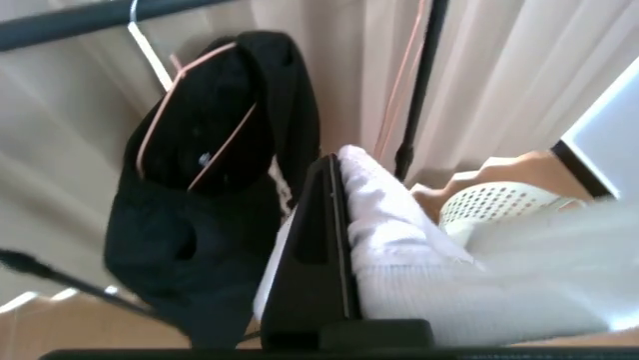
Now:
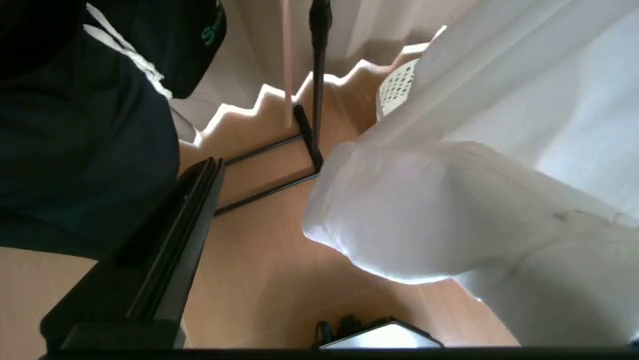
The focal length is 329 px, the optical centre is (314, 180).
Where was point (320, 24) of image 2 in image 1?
[403, 160]
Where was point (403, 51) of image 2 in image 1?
[454, 177]
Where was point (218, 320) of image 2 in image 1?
out of view
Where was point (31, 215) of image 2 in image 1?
[190, 297]
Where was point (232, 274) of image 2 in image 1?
out of view
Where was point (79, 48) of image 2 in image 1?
[257, 178]
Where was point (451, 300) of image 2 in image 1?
out of view
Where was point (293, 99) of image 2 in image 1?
hidden
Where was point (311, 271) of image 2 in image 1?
out of view
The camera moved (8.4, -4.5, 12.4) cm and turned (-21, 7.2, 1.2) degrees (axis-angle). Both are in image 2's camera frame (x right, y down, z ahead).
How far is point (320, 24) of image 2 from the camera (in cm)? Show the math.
In image 1: (403, 160)
Lens distortion: small
Without the rotation = (403, 160) rotated by (21, -7.2, -1.2) degrees = (364, 31)
Disparity in x = 364 - 320 = 44 px
Pixels from centre = 364 - 314 = 50 px
Depth = (focal length * move right - pixels from centre * move ahead) / disparity = (329 * 8.4 - 50 * 12.4) / 44 = (2763.6 - 620) / 44 = 2143.6 / 44 = 48.7 cm
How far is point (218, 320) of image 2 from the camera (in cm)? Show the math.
In image 1: out of view, so can't triangulate
Depth by eye ≈ 116.3 cm
